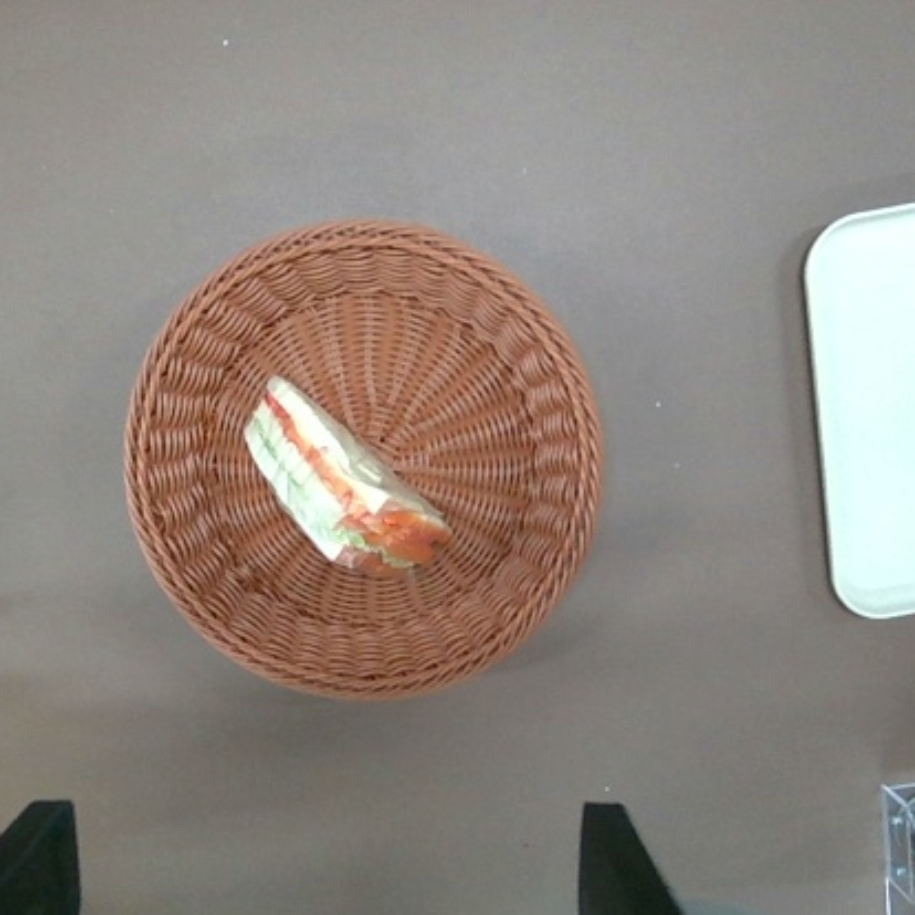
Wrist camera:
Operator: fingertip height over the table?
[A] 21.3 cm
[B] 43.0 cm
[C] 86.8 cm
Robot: B
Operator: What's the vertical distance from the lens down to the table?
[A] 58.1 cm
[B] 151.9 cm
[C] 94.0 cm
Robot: A
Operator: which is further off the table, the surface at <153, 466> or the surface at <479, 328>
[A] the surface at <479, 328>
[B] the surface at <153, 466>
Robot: B
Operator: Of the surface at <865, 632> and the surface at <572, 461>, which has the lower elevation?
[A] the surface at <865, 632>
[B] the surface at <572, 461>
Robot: A
